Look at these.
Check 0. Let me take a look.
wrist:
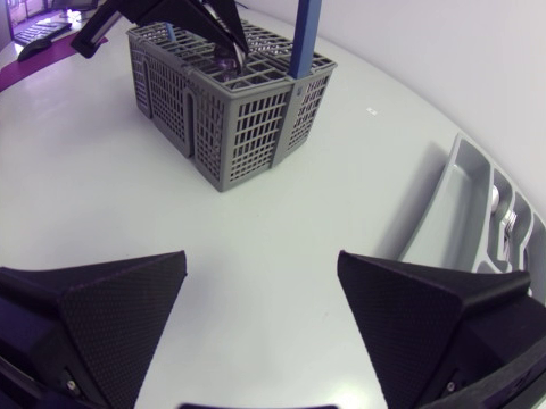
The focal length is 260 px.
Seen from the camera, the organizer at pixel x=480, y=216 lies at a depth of 27.0cm.
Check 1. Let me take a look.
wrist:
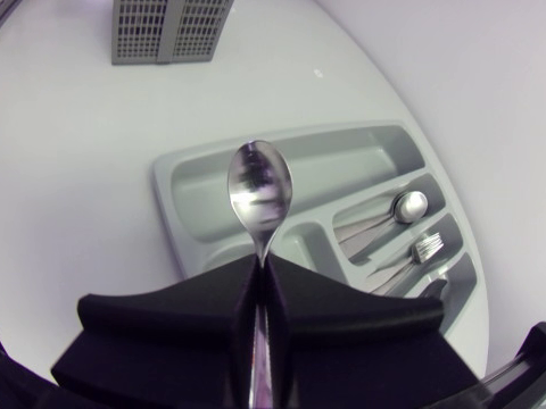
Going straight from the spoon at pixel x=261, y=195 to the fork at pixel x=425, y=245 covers 31.2cm.
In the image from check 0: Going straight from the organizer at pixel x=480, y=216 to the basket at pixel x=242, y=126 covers 32.7cm.
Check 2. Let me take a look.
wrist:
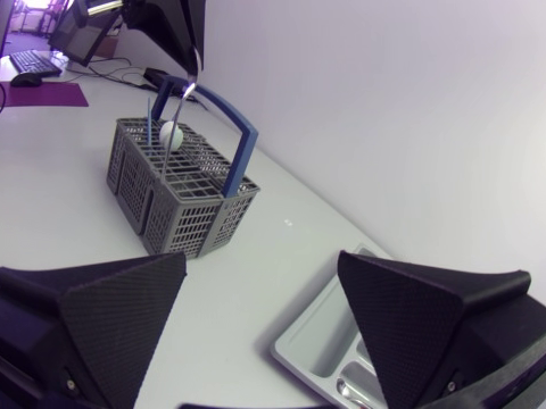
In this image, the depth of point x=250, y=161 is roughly 80.0cm.
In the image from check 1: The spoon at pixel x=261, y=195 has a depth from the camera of 10.6cm.
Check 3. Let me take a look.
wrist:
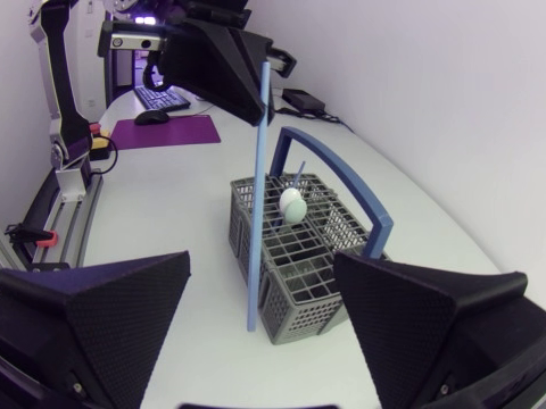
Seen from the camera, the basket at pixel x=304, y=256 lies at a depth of 29.3cm.
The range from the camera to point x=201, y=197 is 52.6cm.
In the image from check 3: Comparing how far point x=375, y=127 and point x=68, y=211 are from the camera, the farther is point x=375, y=127.
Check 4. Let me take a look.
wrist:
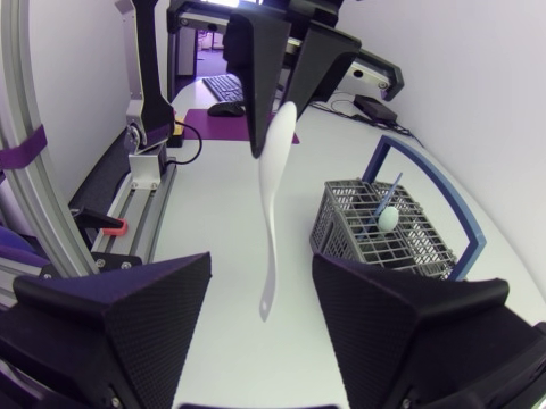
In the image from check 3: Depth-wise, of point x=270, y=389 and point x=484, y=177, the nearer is point x=270, y=389.
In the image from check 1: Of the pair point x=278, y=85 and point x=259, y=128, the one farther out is point x=278, y=85.
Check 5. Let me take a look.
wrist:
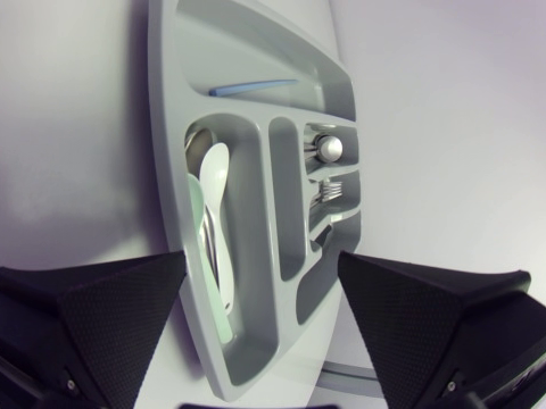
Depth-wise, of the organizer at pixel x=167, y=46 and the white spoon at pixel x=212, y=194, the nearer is the organizer.
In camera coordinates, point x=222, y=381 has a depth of 14.0cm.
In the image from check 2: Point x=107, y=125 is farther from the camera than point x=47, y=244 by 31.3cm.
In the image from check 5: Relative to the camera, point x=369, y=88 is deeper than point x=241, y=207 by 39.1cm.
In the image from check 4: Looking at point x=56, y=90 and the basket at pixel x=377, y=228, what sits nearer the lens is the basket at pixel x=377, y=228.
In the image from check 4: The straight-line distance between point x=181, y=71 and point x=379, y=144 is 435.6cm.
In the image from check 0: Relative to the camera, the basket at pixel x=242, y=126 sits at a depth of 20.2cm.
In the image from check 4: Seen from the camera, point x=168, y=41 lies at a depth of 219.2cm.
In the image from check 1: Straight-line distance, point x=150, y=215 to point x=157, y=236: 2.0cm.
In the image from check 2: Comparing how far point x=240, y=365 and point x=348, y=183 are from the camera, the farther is point x=348, y=183.
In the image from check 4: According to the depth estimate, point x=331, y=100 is 119.1cm from the camera.
